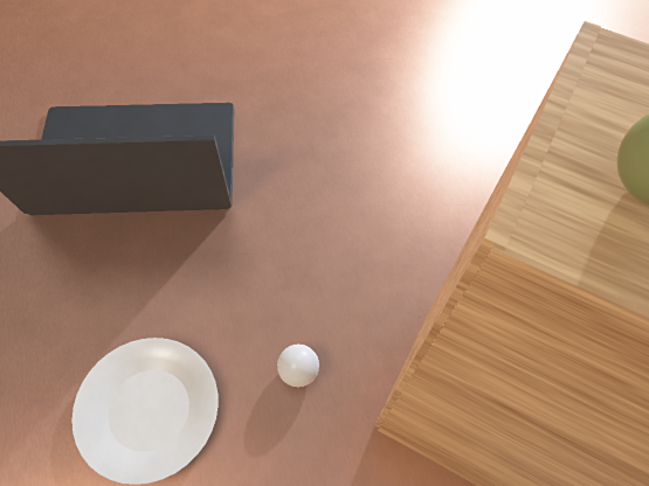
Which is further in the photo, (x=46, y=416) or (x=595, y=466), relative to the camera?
(x=46, y=416)

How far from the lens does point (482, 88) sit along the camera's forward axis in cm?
106.4

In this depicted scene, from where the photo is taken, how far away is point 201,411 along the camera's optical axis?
2.439ft

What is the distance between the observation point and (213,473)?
718 mm

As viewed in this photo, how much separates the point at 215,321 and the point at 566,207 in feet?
1.952

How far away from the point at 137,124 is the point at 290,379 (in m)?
0.535

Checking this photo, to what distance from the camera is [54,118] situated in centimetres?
97.5

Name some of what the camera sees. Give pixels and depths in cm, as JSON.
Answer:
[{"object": "laptop", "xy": [116, 161], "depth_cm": 75.2}, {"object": "ball", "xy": [298, 366], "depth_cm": 73.5}, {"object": "plate", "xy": [145, 410], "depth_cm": 74.9}]

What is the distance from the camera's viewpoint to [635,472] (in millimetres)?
448

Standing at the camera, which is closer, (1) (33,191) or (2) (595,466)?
(2) (595,466)

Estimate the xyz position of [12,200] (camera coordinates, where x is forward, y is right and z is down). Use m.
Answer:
(0.838, -0.472, -0.065)

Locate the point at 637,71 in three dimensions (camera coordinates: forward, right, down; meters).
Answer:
(0.374, 0.207, -0.113)

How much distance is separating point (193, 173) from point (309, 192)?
214mm

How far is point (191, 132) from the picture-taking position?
0.971m

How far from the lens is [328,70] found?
1071 millimetres

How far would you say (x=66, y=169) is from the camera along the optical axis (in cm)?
76.4

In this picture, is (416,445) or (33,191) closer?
(416,445)

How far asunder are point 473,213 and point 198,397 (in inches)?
20.37
